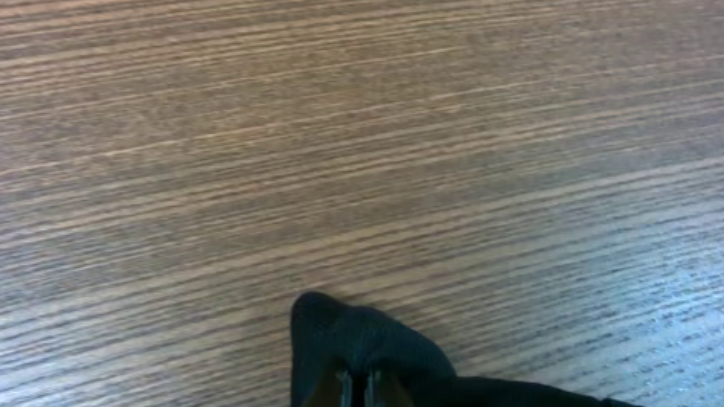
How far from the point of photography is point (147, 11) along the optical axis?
138 mm

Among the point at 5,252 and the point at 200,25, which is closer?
the point at 5,252

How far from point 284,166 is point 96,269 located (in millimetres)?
50

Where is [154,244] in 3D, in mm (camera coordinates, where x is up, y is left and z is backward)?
(-10, 49, -117)

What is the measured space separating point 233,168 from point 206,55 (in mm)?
34

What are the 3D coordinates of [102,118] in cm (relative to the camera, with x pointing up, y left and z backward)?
(2.2, 6.6, -12.6)

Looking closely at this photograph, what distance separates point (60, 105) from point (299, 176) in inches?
2.50

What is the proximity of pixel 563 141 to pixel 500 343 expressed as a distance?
6.2cm

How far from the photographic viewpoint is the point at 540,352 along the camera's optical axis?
121 mm

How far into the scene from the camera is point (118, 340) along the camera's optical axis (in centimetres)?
10.9

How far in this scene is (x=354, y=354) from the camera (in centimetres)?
11.0

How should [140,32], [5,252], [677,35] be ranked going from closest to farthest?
[5,252]
[140,32]
[677,35]

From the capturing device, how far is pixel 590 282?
0.423 ft

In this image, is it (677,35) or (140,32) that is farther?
(677,35)

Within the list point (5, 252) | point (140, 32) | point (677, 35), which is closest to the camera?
point (5, 252)

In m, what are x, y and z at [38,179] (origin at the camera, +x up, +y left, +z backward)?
(0.006, 0.078, -0.119)

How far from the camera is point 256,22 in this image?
14.1 centimetres

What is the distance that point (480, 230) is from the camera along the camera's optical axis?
0.425 feet

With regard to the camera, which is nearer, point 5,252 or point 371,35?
point 5,252

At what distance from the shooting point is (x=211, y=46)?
0.137m

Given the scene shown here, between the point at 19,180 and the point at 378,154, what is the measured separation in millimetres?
88

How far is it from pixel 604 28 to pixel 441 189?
0.082 meters

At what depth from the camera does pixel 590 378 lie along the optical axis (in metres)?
0.120
